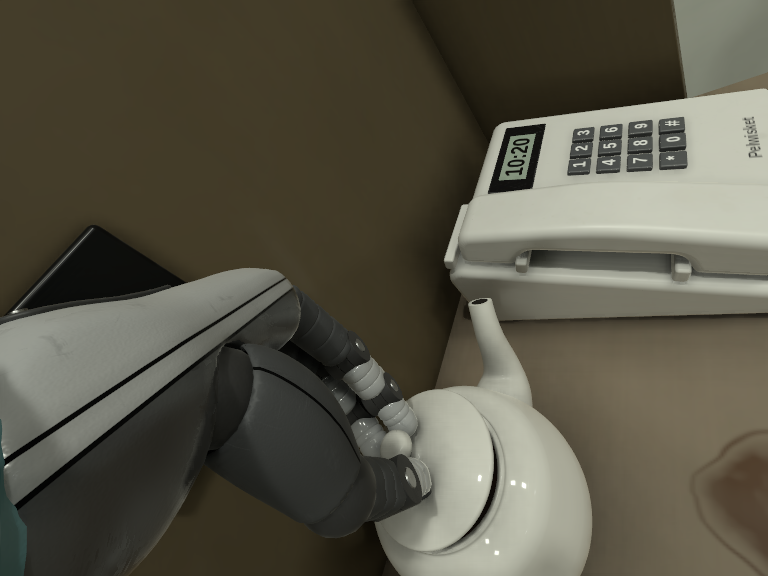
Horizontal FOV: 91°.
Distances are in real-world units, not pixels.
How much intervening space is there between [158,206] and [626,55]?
0.394 m

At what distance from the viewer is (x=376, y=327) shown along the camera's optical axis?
11.02 inches

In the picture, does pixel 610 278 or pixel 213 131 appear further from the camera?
pixel 610 278

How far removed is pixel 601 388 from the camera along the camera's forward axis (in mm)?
247

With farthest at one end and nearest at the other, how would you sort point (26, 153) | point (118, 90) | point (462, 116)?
point (462, 116)
point (118, 90)
point (26, 153)

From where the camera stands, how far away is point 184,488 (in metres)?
0.065

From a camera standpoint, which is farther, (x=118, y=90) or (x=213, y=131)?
(x=213, y=131)

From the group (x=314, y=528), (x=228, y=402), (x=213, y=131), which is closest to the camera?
(x=228, y=402)

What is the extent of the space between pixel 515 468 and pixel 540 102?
0.369 meters

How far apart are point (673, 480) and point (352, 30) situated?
359mm

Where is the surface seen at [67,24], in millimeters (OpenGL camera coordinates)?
(-132, 110, -157)

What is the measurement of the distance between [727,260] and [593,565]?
7.00 inches

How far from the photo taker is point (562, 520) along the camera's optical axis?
0.527 ft

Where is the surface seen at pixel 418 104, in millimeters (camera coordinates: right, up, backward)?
(32, 169, -347)

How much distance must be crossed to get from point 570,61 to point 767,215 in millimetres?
236

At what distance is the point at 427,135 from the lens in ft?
1.159

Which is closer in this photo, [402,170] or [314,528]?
[314,528]

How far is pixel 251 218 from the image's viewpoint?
0.212 m

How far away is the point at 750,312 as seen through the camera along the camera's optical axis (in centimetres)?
21.8

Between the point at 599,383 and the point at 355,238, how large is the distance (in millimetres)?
192

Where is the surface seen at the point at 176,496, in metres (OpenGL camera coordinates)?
(-0.035, -0.035, -0.063)

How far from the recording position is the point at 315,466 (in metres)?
0.087

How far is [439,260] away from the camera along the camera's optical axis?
1.149ft
